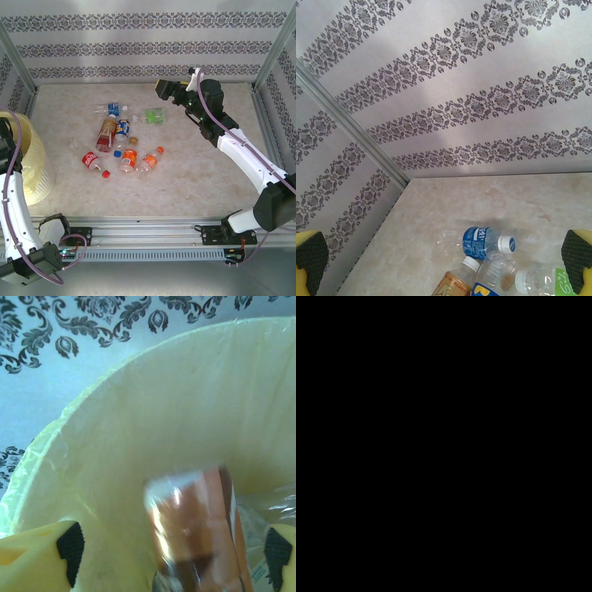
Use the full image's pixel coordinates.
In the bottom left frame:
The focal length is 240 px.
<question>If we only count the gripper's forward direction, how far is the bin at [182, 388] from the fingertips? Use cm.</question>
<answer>11.6 cm</answer>
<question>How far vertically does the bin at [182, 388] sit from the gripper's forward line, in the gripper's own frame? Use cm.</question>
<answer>Up: 3.0 cm</answer>
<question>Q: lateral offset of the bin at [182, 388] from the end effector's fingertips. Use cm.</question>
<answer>Right: 0.6 cm</answer>
